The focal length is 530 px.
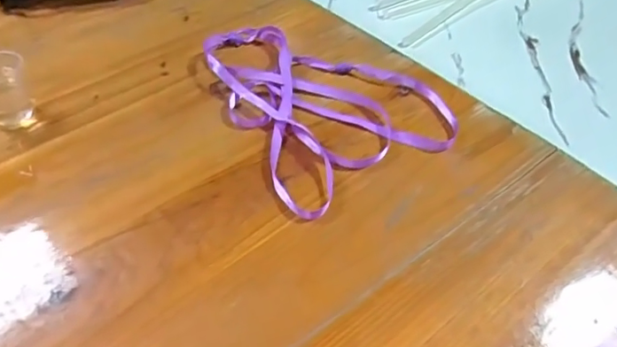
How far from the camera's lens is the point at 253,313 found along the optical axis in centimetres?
35.0

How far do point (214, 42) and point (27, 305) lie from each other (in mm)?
306

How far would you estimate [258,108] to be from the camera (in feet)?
1.579

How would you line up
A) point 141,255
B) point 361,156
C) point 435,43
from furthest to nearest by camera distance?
point 435,43, point 361,156, point 141,255

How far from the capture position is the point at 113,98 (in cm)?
50.7

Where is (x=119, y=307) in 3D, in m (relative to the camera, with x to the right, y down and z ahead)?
(-0.125, 0.089, 0.350)

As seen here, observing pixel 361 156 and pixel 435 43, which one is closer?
pixel 361 156

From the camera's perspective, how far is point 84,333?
338 mm

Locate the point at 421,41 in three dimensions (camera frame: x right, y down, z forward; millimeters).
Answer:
(140, -165, 658)

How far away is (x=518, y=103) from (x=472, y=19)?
16.3 centimetres

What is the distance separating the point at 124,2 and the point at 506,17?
482 millimetres

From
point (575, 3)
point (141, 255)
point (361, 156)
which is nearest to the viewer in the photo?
point (141, 255)

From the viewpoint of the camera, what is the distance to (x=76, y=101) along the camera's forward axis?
50.0cm

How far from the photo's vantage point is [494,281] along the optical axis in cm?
36.6

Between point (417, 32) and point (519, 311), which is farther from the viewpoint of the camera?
point (417, 32)

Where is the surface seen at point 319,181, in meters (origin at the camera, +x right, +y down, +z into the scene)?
(0.009, 0.006, 0.428)

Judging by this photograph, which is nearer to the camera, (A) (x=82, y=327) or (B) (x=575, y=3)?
(A) (x=82, y=327)

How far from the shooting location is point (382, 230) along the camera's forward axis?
0.394 metres

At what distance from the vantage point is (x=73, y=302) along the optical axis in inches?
13.92

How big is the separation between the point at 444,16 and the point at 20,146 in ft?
1.699

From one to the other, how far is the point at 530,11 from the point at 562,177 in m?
0.365

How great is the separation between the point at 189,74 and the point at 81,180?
15.6cm

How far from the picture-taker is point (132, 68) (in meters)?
0.537
